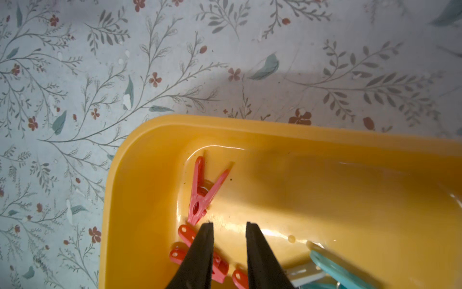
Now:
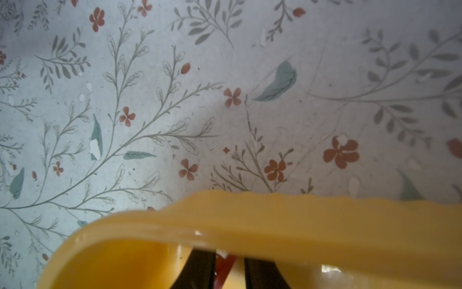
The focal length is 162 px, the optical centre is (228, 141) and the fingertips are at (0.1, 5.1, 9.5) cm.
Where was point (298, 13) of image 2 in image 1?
[285, 22]
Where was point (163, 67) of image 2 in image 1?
[187, 46]
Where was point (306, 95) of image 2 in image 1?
[283, 79]
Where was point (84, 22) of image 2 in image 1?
[128, 3]
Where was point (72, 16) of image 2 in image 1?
out of view
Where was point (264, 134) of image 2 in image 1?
[252, 102]
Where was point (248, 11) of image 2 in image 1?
[252, 14]
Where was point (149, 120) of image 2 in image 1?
[172, 84]
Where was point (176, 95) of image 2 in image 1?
[194, 68]
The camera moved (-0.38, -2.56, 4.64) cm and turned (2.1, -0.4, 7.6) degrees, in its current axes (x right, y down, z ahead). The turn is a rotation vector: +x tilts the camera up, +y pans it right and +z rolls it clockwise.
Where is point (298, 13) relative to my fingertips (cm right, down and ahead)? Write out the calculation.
Match in image 1: (285, 22)
Lens distortion: small
Corrected for the turn = (285, 22) rotated by (-2.1, 0.4, -7.6) degrees = (269, 24)
Shift in x = 269 − 298 = -29 px
Pixels from centre = 269 − 228 = 41 px
Depth = (focal length × move right − pixels from centre × move ahead) ÷ shift = (162 × (-0.38) − 41 × 4.64) ÷ (-29) = (-61.56 − 190.24) ÷ (-29) = -251.8 ÷ (-29) = 8.7 cm
Right of the camera ≈ 3.7 cm
Down from the camera ≈ -6.4 cm
Offset = (right, down, depth) − fingertips = (3.7, -6.4, 8.7) − (0.1, 5.1, 9.5) = (3.6, -11.5, -0.8) cm
Is that point where the fingertips would close? no
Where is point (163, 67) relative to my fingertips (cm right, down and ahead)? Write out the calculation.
Match in image 1: (187, 46)
Lens distortion: small
Corrected for the turn = (187, 46) rotated by (-2.1, 0.4, -7.6) degrees = (177, 60)
Shift in x = 177 − 163 = 14 px
Pixels from centre = 177 − 228 = -51 px
Depth = (focal length × move right − pixels from centre × move ahead) ÷ shift = (162 × (-0.38) − (-51) × 4.64) ÷ 14 = (-61.56 − (-236.64)) ÷ 14 = 175.08 ÷ 14 = 12.5 cm
Right of the camera ≈ -5.0 cm
Down from the camera ≈ -5.3 cm
Offset = (right, down, depth) − fingertips = (-5.0, -5.3, 12.5) − (0.1, 5.1, 9.5) = (-5.1, -10.4, 3.0) cm
Is that point where the fingertips would close? no
